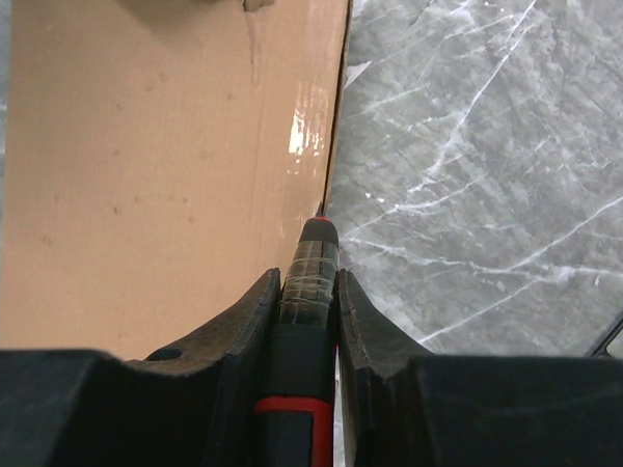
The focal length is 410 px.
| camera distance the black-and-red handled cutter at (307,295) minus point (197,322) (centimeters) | -12.2 |
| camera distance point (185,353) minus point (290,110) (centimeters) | -16.0 |
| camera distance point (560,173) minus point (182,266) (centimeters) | 7.4 |
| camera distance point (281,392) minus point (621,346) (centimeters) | -24.2 |
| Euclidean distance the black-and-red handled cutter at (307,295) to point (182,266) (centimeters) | 13.9 |
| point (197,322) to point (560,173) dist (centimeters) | 29.4 |
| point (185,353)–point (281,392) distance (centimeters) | 2.9 |
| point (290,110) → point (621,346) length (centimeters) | 34.0 |
